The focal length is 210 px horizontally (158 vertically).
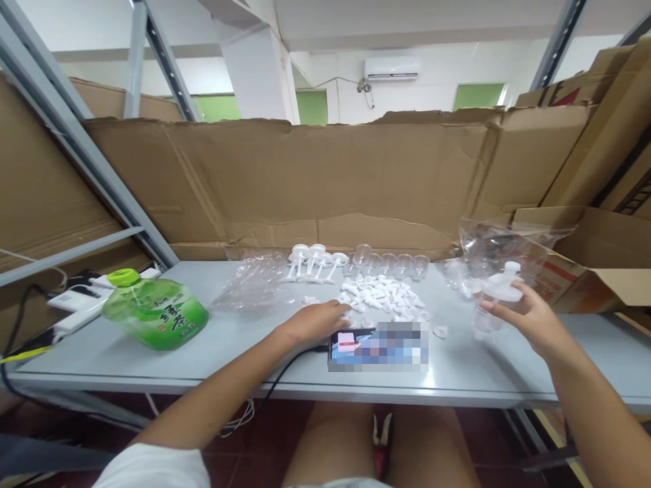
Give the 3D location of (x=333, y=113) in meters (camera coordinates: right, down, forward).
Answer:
(0.136, -2.424, 2.992)

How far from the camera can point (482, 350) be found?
33.7cm

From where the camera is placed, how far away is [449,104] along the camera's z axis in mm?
2623

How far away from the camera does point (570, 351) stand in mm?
214

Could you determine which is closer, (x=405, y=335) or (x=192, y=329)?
(x=405, y=335)

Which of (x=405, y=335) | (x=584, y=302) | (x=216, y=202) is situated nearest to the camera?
(x=405, y=335)

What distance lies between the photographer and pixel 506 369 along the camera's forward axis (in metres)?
0.309

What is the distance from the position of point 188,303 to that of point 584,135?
835mm

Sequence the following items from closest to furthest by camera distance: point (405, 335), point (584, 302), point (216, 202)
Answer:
point (405, 335), point (584, 302), point (216, 202)

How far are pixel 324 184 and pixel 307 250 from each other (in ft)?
0.779

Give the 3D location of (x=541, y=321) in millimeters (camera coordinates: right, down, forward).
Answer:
(267, 127, 236)

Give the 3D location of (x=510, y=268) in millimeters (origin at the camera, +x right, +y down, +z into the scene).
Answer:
(254, 44, 265)

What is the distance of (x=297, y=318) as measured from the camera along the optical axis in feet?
1.148

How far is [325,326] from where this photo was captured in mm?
354

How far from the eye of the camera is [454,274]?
0.511m

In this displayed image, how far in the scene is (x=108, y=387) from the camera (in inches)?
16.86

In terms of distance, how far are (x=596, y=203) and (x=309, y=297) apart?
0.707 meters

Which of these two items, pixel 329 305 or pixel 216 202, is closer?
pixel 329 305

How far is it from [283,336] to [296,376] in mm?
103

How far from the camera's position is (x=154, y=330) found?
381 millimetres

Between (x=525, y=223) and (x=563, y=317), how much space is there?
0.277 m

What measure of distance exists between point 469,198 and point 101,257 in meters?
0.968

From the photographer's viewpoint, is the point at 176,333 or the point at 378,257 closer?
the point at 176,333
